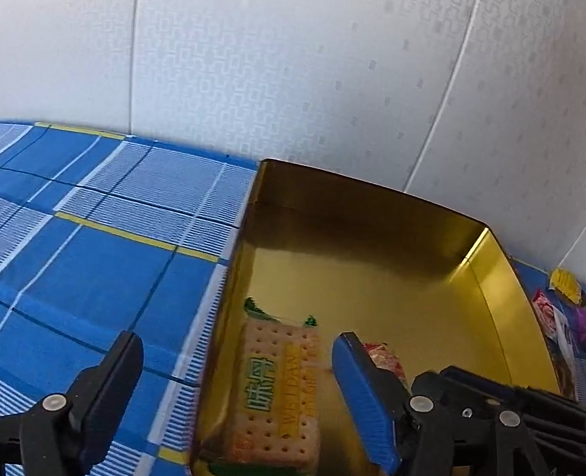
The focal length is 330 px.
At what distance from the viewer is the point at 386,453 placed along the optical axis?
6.7cm

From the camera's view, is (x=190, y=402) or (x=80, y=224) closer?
(x=190, y=402)

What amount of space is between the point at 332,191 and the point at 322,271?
90 mm

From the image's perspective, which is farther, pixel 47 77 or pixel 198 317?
pixel 47 77

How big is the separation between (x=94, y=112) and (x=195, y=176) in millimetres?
216

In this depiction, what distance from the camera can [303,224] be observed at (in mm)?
326

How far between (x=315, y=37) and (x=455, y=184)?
27.2cm

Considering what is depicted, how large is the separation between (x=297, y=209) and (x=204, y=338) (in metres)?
0.176

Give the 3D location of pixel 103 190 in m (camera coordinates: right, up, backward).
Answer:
(-0.192, 0.051, -0.294)

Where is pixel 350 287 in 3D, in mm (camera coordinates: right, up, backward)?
(50, -42, -277)

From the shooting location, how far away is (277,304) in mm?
244

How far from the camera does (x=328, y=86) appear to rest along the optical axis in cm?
36.4

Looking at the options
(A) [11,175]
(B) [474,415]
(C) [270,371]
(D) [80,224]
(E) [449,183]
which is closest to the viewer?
(B) [474,415]

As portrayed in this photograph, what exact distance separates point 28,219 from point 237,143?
275 millimetres

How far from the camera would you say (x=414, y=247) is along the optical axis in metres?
0.348

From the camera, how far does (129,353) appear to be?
0.089 m

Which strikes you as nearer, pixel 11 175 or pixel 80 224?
pixel 80 224

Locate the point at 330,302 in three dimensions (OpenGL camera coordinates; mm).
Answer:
(31, -51, -259)

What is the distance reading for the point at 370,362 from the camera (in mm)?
97

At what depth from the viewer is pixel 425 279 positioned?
1.027 feet

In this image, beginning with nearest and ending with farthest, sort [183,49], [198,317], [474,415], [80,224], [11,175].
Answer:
[474,415] → [198,317] → [80,224] → [11,175] → [183,49]

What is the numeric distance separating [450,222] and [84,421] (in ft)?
1.214

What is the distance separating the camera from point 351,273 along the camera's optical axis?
0.955 feet
